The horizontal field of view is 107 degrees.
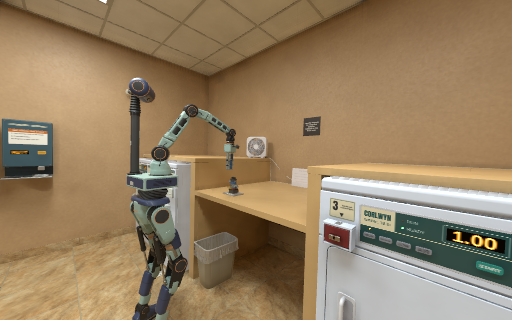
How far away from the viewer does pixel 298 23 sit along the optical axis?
2106 mm

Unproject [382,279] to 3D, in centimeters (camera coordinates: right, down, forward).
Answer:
(44.9, 42.5, 67.2)

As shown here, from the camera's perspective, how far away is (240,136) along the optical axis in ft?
9.869

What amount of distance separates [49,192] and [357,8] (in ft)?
12.678

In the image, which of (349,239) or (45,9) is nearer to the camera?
(349,239)

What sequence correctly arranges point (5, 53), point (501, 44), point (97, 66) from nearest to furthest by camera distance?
point (501, 44), point (5, 53), point (97, 66)

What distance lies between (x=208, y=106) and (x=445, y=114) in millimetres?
3304

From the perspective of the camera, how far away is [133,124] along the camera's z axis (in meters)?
1.256

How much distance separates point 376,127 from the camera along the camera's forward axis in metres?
1.714

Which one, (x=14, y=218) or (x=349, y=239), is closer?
(x=349, y=239)

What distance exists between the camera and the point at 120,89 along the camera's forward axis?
104.09 inches

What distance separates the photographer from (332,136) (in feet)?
6.533

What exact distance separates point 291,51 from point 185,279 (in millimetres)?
2777

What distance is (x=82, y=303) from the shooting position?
1.497 m

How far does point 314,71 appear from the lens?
2.130 m

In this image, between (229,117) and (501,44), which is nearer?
(501,44)

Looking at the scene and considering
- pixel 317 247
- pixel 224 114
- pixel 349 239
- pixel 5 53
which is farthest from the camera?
pixel 224 114

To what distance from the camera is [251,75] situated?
2831 millimetres

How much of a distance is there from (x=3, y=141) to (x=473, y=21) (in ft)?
13.444

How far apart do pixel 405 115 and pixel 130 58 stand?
3.425 meters

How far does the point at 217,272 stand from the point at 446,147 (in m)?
2.113

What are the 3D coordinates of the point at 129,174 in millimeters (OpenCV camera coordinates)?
(-834, 96, 1247)

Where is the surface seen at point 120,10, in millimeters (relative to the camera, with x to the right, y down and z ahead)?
(-1422, -1569, 1985)
